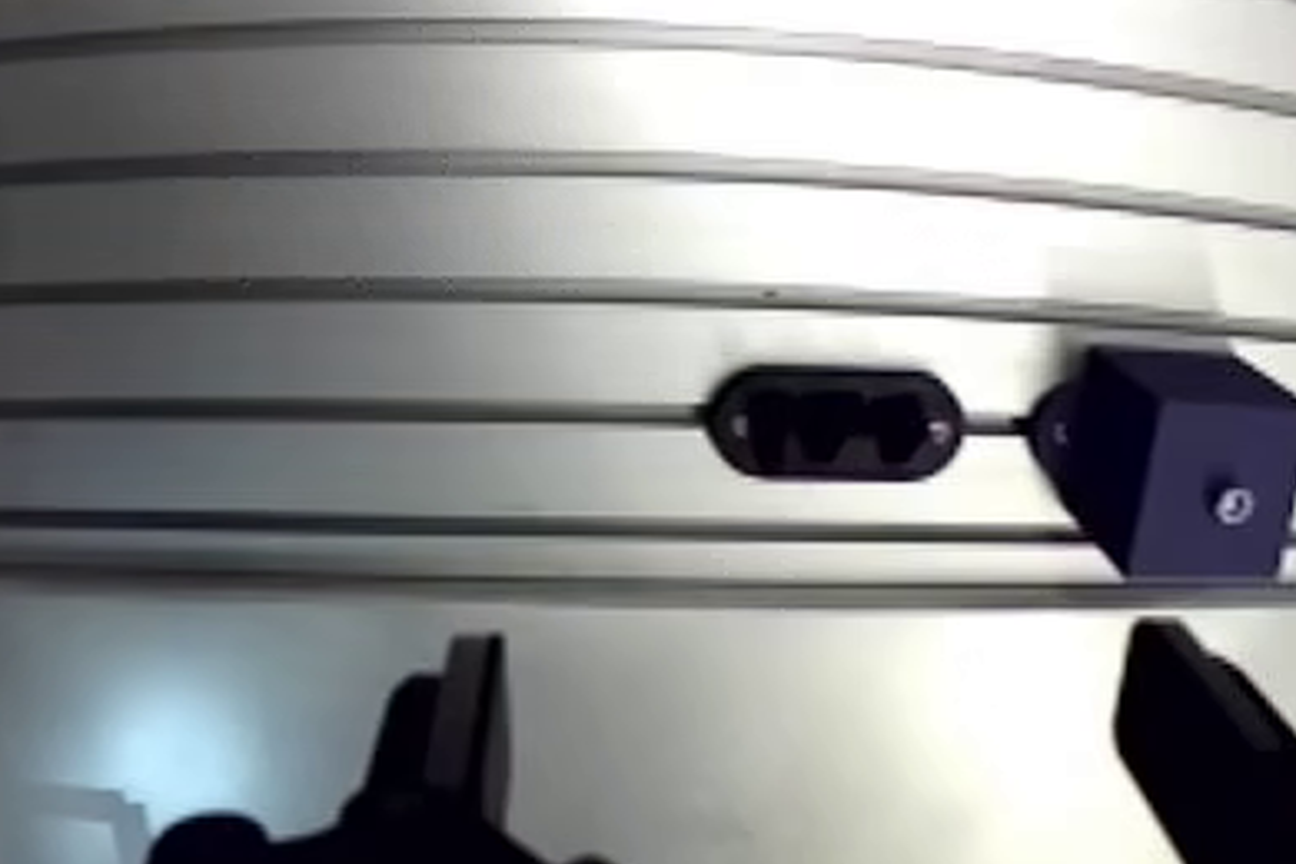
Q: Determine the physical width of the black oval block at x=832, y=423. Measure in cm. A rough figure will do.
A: I'd say 5 cm.
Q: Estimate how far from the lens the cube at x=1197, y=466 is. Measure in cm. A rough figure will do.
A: About 45 cm.
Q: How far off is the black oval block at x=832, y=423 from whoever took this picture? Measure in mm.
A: It's about 492 mm away.
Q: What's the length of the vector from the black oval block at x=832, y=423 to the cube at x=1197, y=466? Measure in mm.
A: I'd say 145 mm.
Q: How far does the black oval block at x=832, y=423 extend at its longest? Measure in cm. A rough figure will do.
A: Approximately 11 cm.
